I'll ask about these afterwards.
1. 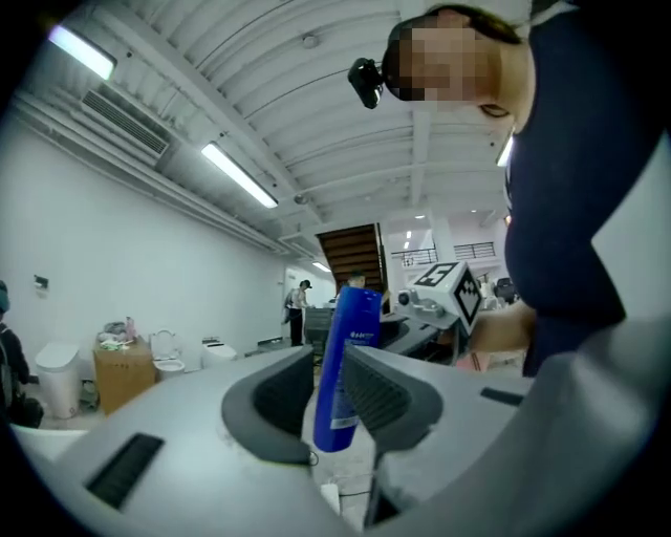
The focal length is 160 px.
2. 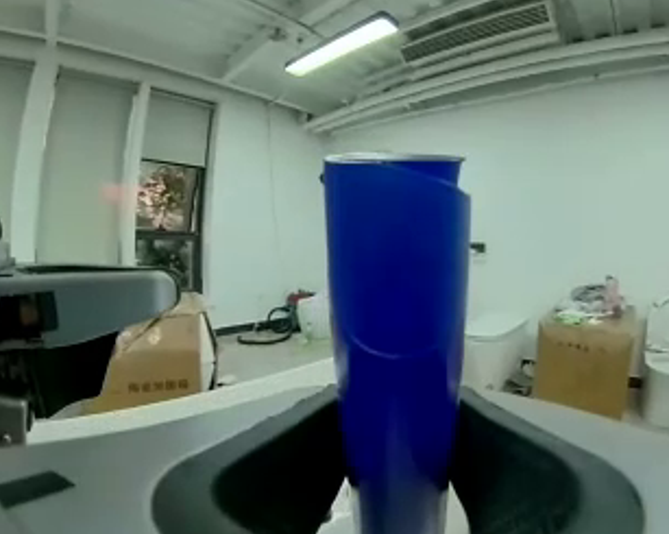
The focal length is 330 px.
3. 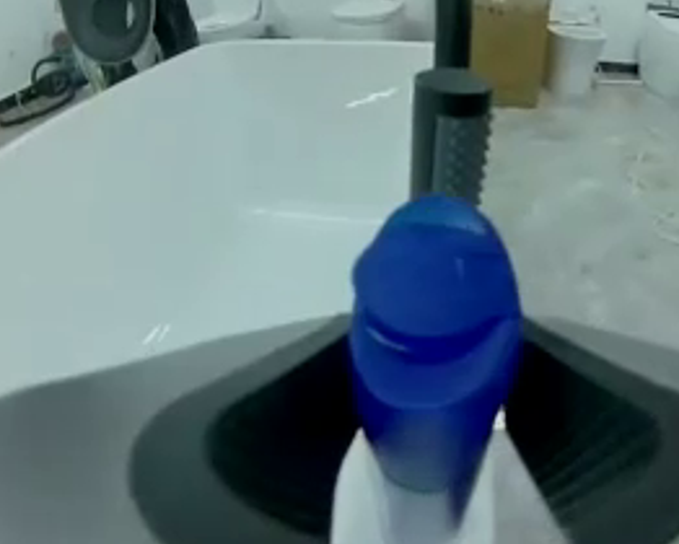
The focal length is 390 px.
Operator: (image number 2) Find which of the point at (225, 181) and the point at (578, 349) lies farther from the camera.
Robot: The point at (225, 181).
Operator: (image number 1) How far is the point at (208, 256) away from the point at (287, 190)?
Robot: 167 centimeters.
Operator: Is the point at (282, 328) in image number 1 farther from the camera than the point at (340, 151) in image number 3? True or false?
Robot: True.
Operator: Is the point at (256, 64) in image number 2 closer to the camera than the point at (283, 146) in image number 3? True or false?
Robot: False.
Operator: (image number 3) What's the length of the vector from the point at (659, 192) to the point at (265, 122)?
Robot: 137 centimeters.
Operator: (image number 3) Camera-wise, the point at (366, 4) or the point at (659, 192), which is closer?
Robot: The point at (659, 192).
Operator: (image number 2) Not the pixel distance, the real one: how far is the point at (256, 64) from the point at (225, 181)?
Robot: 123 centimeters.
